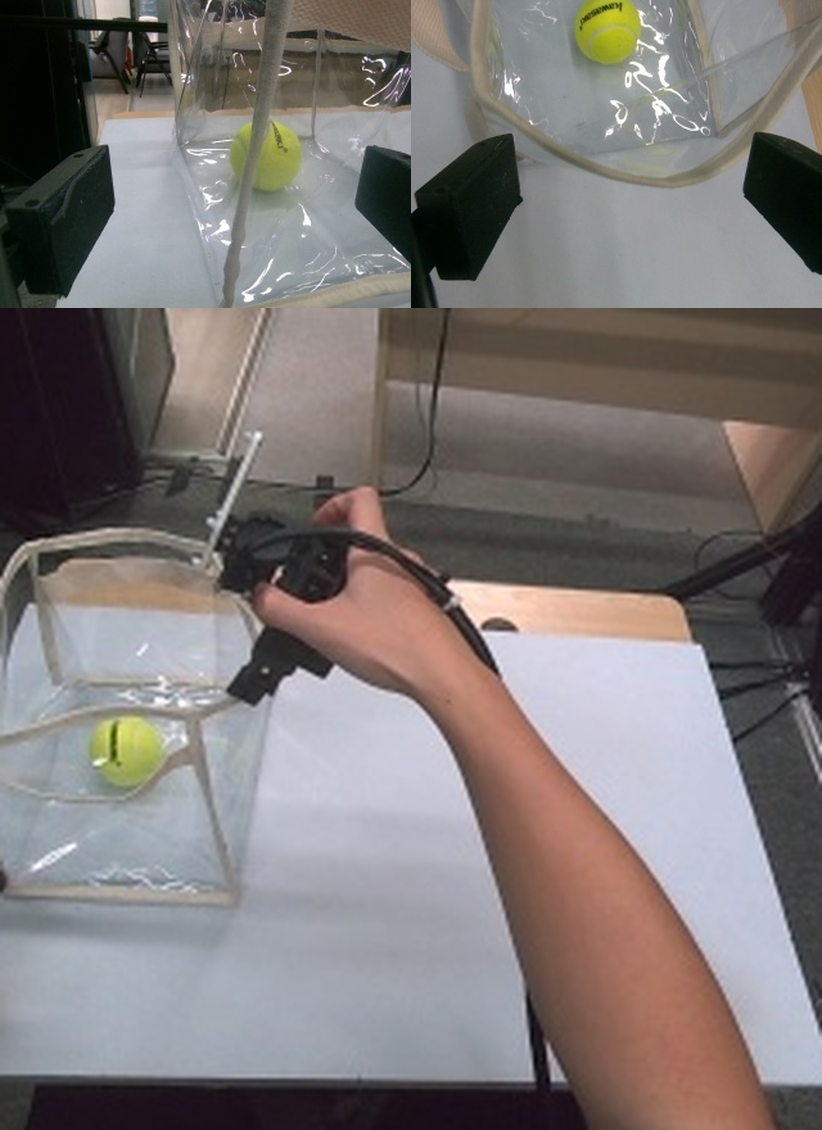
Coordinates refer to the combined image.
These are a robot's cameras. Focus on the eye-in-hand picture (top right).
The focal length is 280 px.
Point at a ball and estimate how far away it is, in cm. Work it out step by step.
Pixel: (606, 28)
Opposite edges: (574, 32), (640, 32)
Apparent span = 640 - 574 = 66 px
Physical span ≈ 6.5 cm
Distance = focal length · physical span / apparent span = 280 · 6.5 / 66 = 27.6 cm
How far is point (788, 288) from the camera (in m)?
0.311
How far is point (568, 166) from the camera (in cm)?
30.8
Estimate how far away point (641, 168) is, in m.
0.313
